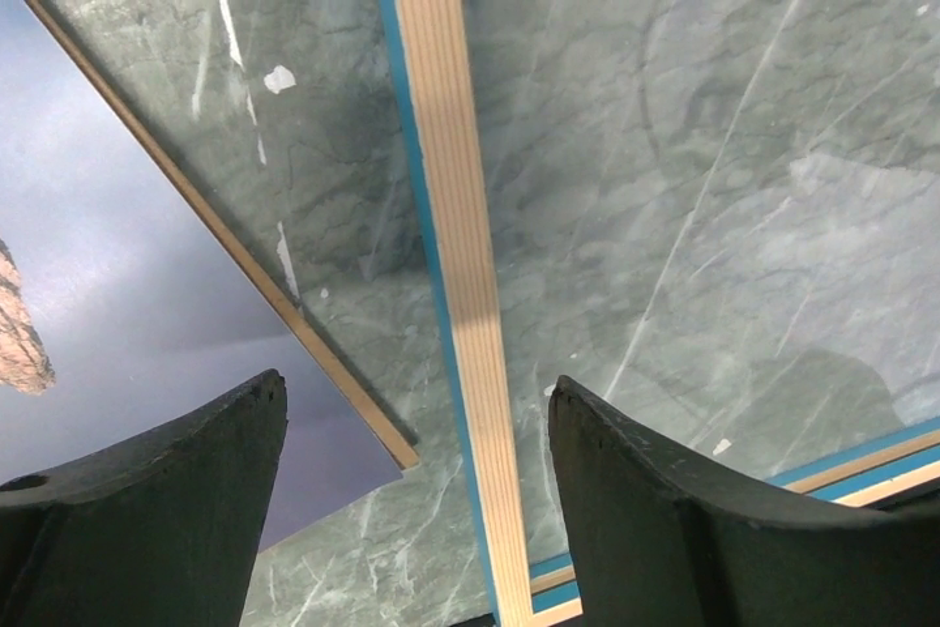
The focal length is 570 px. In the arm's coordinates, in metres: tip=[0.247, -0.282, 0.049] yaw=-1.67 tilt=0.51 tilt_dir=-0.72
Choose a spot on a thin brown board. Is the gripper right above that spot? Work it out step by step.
Thin brown board: pixel (405, 456)
Where the gripper would land: (384, 319)
Offset right in the image: about 0.004 m
Offset up in the image: about -0.054 m
Image right, in the arm's axes = (cos(yaw), sin(yaw)) = (cos(-1.67), sin(-1.67)) = (-0.099, -0.995)
Image up, in the arm's axes = (-sin(yaw), cos(yaw)) = (0.995, -0.099)
Move = offset right * image right + offset up * image up = 0.004 * (-0.099, -0.995) + (-0.054) * (0.995, -0.099) = (-0.054, 0.001) m
Goal = tip + move = (0.247, -0.282) + (-0.054, 0.001) = (0.193, -0.281) m
Distance to move = sqrt((-0.054)^2 + 0.001^2) = 0.054 m
Lined up (within 0.02 m)? 0.054 >= 0.02, so no
